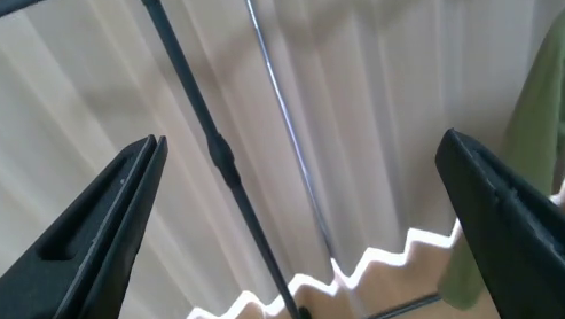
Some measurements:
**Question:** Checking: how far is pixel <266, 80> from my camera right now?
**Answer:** 0.707 meters

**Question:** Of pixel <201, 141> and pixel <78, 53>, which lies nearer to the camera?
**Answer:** pixel <78, 53>

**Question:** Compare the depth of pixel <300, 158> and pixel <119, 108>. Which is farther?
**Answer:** pixel <300, 158>

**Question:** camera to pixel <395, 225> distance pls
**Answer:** 1.090 meters

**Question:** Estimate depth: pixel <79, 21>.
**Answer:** 0.577 meters

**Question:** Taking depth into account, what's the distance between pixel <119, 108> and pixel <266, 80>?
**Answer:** 0.281 meters

